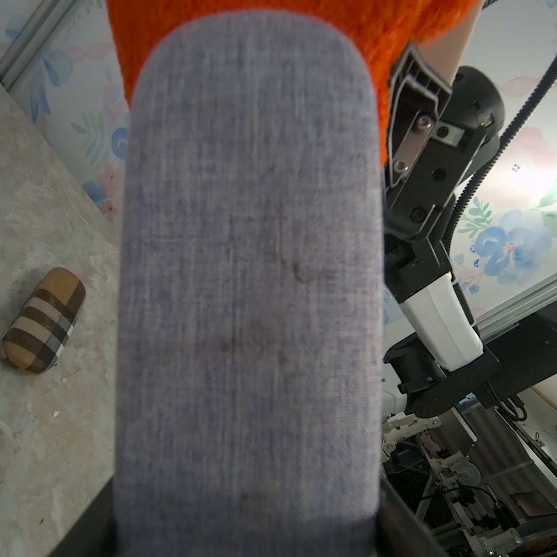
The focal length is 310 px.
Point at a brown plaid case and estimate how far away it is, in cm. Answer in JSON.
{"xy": [37, 334], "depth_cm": 35.8}
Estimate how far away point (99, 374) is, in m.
0.443
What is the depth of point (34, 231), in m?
0.488
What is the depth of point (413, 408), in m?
0.430
